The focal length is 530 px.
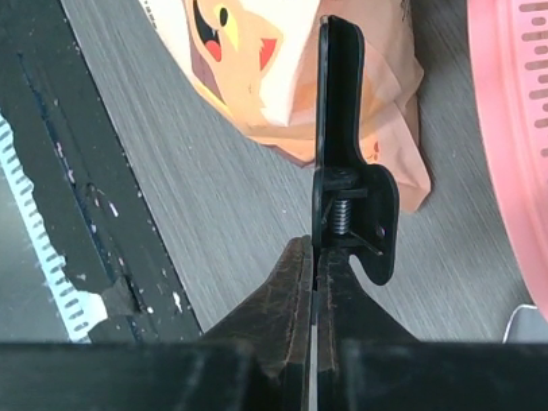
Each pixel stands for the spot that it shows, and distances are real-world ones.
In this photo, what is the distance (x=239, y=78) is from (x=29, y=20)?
0.306 metres

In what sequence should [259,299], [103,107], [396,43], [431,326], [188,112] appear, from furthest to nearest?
[103,107], [188,112], [431,326], [396,43], [259,299]

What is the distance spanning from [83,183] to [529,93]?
1.208 feet

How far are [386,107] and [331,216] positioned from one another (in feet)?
0.560

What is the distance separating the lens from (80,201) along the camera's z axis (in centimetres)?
46.9

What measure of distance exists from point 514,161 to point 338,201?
0.130m

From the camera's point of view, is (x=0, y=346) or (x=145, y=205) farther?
(x=145, y=205)

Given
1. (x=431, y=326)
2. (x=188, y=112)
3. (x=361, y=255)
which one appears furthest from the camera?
(x=188, y=112)

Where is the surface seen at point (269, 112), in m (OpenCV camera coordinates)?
(-0.002, -0.045, 0.254)

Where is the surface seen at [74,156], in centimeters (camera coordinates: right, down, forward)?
(-17.0, -4.2, 47.0)

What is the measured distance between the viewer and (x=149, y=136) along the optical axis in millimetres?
437

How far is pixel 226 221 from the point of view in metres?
0.411

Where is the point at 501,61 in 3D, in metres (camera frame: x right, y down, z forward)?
(0.106, -0.067, 0.234)

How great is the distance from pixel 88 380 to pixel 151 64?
0.425 meters

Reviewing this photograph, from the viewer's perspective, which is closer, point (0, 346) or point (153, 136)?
point (0, 346)

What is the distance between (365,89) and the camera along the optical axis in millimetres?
271

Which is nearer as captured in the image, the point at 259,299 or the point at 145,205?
the point at 259,299

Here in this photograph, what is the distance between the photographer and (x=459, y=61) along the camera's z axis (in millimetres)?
328

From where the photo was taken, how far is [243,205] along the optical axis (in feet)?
1.323

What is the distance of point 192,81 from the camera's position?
1.057 feet

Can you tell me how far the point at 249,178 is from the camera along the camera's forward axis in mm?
400

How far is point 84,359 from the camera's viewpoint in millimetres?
35

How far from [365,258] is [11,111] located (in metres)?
0.445
